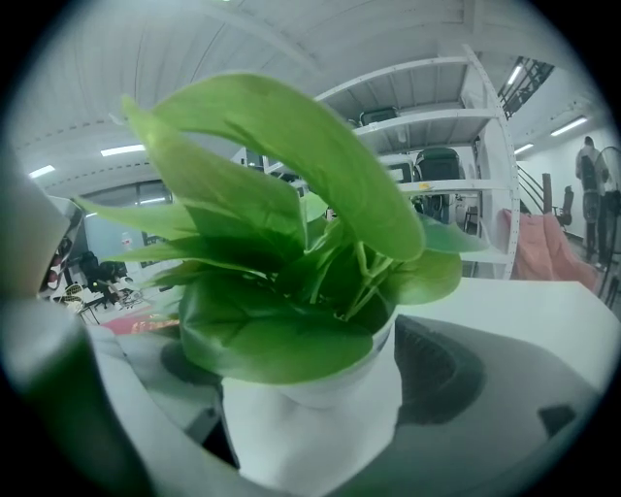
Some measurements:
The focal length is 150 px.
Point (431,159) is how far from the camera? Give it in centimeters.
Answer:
66.0 cm.
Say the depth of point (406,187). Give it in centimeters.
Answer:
71.7 cm, roughly.
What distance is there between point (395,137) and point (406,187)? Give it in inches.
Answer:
18.8 in
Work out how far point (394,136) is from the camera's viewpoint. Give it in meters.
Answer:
Looks like 0.814 m.
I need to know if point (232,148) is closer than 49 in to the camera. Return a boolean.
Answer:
false
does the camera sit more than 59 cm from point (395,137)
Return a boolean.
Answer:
true
